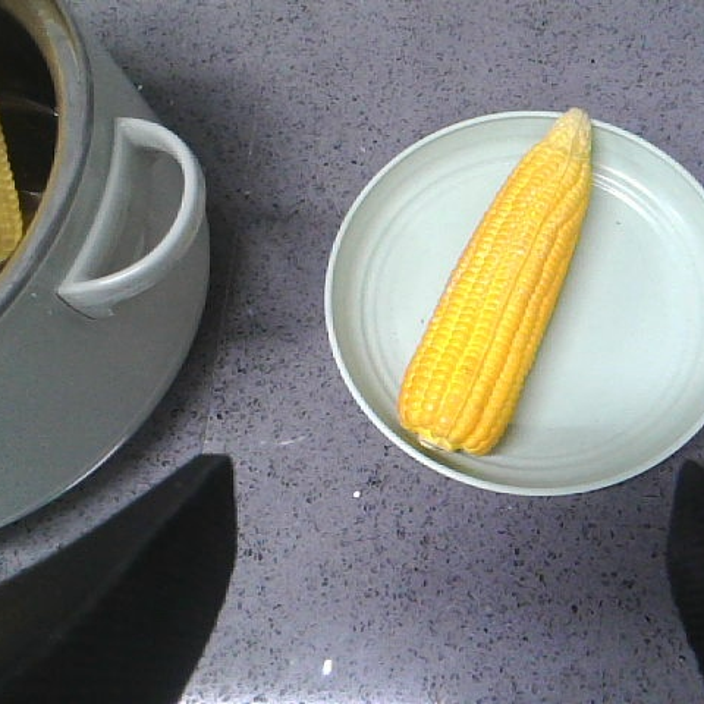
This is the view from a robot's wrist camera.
<question>Suppose another picture is butted against this photo's left edge. Is the taller cob nearer that shared border than the opposite edge?</question>
<answer>no</answer>
<question>Would the taller cob appear on the left or right if this photo were shown unmirrored?</question>
<answer>right</answer>
